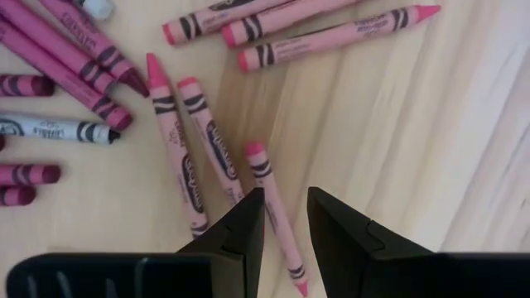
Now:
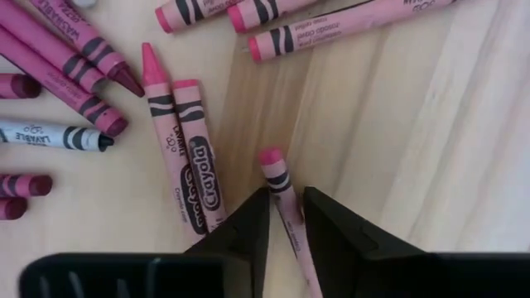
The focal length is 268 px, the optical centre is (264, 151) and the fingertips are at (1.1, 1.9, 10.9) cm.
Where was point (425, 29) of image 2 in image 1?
[373, 50]
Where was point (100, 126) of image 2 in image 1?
[111, 122]
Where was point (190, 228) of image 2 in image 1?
[190, 208]
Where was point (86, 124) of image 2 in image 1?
[97, 120]
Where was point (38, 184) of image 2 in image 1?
[49, 172]
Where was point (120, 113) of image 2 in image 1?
[127, 112]
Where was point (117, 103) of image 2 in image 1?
[124, 103]
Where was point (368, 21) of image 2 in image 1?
[332, 42]
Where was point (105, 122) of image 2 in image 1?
[115, 118]
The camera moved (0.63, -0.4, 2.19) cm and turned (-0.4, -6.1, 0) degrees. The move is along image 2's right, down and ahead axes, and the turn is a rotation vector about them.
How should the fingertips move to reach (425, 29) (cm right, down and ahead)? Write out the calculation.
Same point in image 1: (373, 50)
Lens distortion: small
Without the rotation = (373, 50) rotated by (0.4, 6.1, 0) degrees = (408, 43)
Shift in x = 408 - 425 = -17 px
Pixels from centre = 408 - 264 = 144 px
Depth = (focal length · move right - pixels from centre · move ahead) / shift = (268 · 0.63 - 144 · 2.19) / (-17) = (168.84 - 315.36) / (-17) = -146.52 / (-17) = 8.6 cm
Right of the camera = (x - centre x) · depth / focal length = (425 - 264) · 8.6 / 268 = 5.2 cm
Down from the camera = (y - centre y) · depth / focal length = (29 - 151) · 8.6 / 268 = -3.9 cm
Offset = (right, down, depth) - fingertips = (5.2, -3.9, 8.6) - (1.1, 1.9, 10.9) = (4.1, -5.8, -2.3) cm
If I closed now, would that point be between the fingertips? no
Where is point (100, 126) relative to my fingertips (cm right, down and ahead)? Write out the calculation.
Same point in image 1: (111, 122)
Lens distortion: small
Without the rotation = (111, 122) rotated by (0.4, 6.1, 0) degrees = (147, 122)
Shift in x = 147 - 100 = 47 px
Pixels from centre = 147 - 264 = -117 px
Depth = (focal length · move right - pixels from centre · move ahead) / shift = (268 · 0.63 - (-117) · 2.19) / 47 = (168.84 - (-256.23)) / 47 = 425.07 / 47 = 9.0 cm
Right of the camera = (x - centre x) · depth / focal length = (100 - 264) · 9.0 / 268 = -5.5 cm
Down from the camera = (y - centre y) · depth / focal length = (126 - 151) · 9.0 / 268 = -0.8 cm
Offset = (right, down, depth) - fingertips = (-5.5, -0.8, 9.0) - (1.1, 1.9, 10.9) = (-6.6, -2.7, -1.9) cm
If I closed now, would that point be between the fingertips? no
